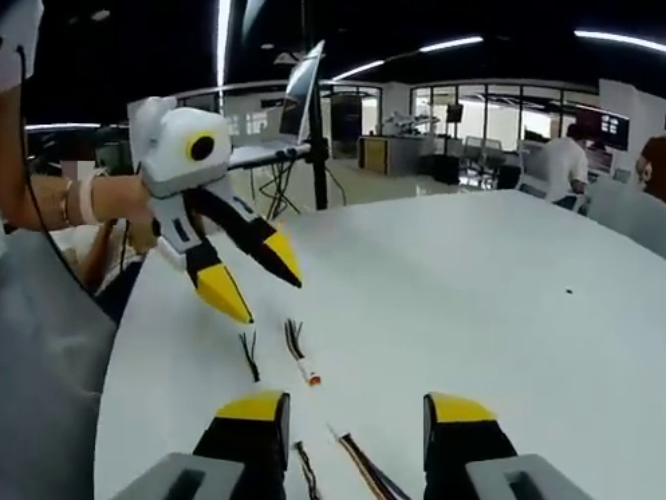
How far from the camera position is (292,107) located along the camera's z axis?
0.66 meters

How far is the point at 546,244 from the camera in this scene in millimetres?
475

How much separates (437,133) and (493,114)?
130.7 centimetres

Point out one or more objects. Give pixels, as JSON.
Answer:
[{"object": "connector-tipped cable", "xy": [299, 350]}, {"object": "striped cable", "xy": [371, 469]}, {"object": "dark cable", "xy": [314, 491]}, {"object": "tripod stand", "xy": [314, 136]}]

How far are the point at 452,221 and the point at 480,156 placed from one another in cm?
496.3

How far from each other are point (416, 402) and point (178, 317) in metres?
0.28

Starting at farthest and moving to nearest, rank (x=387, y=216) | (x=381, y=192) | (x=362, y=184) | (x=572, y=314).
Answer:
(x=362, y=184), (x=381, y=192), (x=387, y=216), (x=572, y=314)

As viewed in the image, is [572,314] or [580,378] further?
[572,314]

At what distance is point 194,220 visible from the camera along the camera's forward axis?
23.1 cm

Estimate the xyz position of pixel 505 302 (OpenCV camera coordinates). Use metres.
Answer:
(0.220, 0.063, 0.308)

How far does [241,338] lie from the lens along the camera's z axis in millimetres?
274

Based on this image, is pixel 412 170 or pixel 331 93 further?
pixel 331 93

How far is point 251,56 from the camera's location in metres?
4.02

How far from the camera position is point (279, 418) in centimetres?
8.7

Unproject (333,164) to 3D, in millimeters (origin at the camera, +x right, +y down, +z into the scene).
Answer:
(-12, -1692, 5407)

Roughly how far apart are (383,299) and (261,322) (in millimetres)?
145

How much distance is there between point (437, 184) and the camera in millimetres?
4328

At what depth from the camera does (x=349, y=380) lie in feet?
0.73
